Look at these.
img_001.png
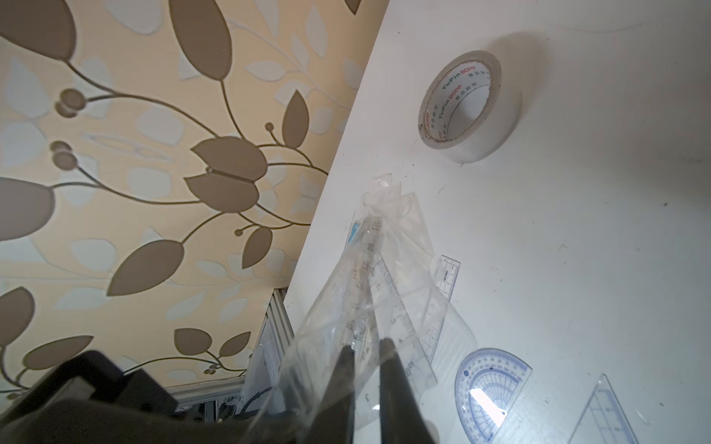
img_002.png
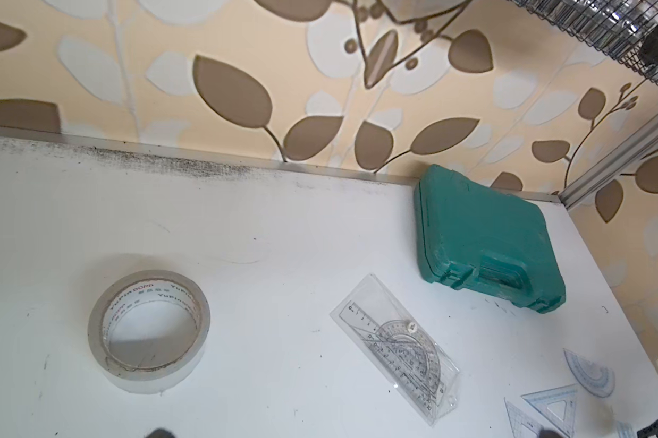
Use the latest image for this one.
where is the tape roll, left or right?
left

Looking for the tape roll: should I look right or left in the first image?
right

